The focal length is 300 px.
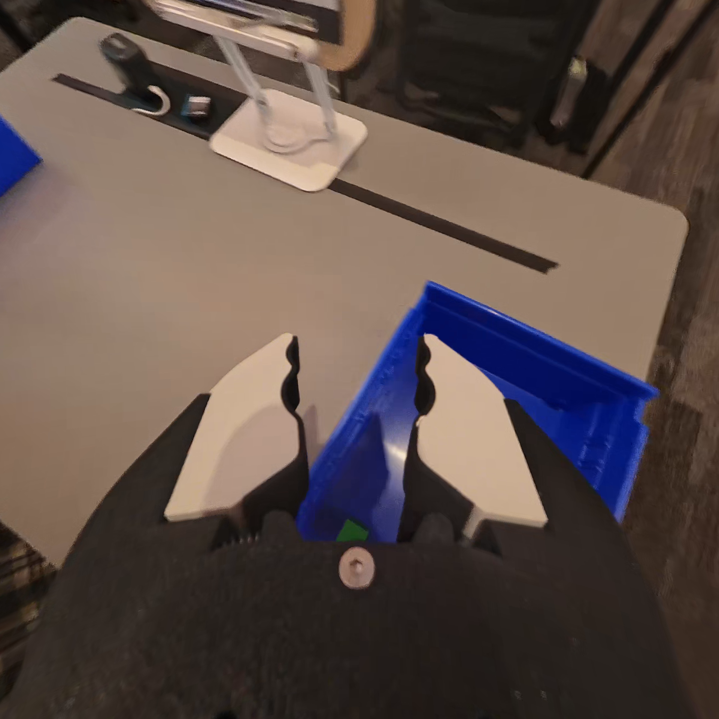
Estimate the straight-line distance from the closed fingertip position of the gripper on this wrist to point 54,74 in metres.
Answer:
0.916

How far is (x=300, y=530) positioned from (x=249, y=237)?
390mm

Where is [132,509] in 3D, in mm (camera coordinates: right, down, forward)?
(-45, 30, 60)

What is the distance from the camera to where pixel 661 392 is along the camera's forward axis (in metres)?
1.062

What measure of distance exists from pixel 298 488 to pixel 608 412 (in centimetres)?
32.3

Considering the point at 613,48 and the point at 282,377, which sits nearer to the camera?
the point at 282,377

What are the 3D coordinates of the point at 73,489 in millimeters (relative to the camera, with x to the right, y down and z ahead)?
(-326, 148, 344)

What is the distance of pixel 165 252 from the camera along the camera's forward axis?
1.451ft

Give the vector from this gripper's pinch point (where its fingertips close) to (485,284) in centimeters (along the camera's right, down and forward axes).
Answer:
(16.8, -9.1, 25.8)

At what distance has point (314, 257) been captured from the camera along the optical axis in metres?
0.428

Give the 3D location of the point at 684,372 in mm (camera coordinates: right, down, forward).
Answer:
(1161, 46, 1079)

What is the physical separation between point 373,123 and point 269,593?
629 millimetres

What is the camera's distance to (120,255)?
0.444 metres

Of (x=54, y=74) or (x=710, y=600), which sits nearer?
(x=54, y=74)

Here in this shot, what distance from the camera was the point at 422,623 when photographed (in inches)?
1.70

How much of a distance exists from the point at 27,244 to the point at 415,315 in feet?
1.958

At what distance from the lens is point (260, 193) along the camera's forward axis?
1.539ft

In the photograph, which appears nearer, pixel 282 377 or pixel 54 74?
pixel 282 377

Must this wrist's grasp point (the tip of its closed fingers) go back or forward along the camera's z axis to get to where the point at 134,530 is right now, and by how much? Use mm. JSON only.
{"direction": "back", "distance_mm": 86}

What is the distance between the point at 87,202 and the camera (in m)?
0.479

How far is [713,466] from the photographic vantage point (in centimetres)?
98.2

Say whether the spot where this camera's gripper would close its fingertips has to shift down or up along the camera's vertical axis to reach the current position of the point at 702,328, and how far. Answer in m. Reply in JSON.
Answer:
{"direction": "up", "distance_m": 0.107}

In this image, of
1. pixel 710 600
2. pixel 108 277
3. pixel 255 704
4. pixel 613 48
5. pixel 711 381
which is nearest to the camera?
pixel 255 704

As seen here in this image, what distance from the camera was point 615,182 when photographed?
1360 millimetres

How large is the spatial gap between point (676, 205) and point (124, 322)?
2007mm

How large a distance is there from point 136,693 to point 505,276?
45.5 centimetres

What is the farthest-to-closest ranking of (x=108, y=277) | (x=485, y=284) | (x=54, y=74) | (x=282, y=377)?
(x=54, y=74), (x=108, y=277), (x=485, y=284), (x=282, y=377)
